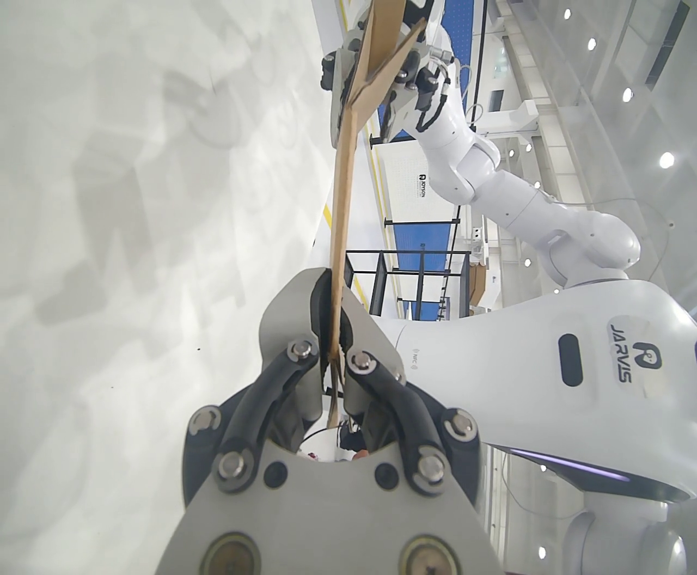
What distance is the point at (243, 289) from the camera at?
31.3 centimetres.
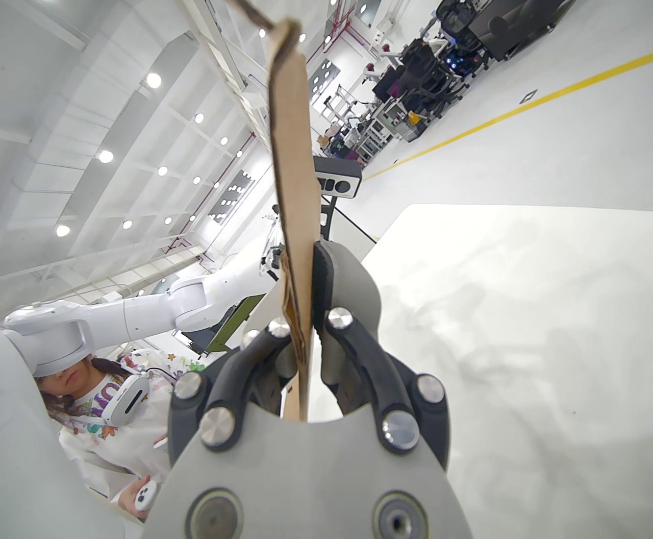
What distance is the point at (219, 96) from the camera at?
478.0 centimetres.
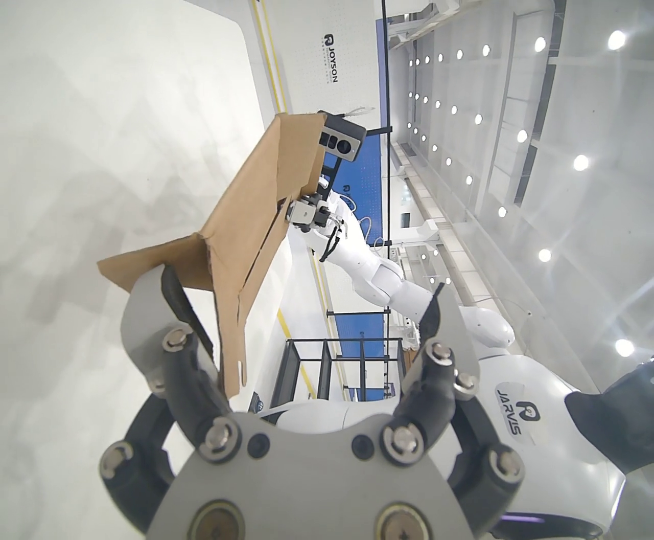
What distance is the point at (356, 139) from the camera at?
28.6 centimetres.
